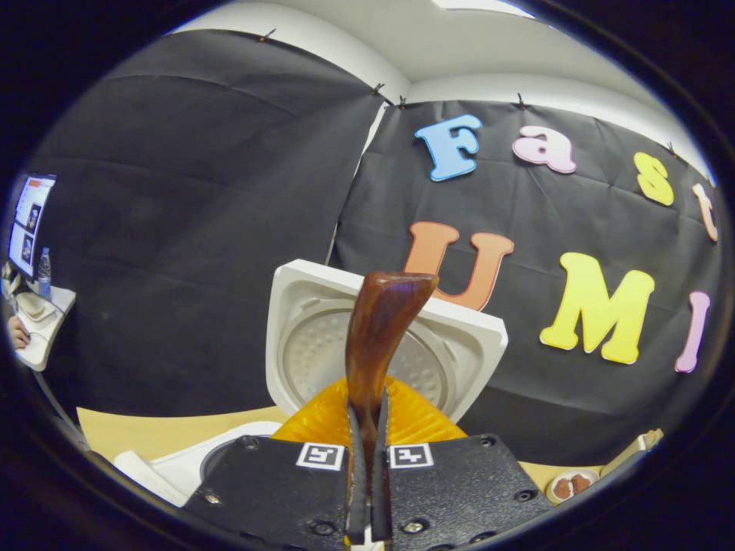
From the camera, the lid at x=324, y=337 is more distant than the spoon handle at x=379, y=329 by 0.105 meters.
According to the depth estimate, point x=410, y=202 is 0.775 meters from the camera.
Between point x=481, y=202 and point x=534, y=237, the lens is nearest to point x=534, y=237.
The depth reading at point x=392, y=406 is 0.096 meters.
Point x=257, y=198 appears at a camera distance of 0.634 meters.
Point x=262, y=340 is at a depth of 0.728 meters.
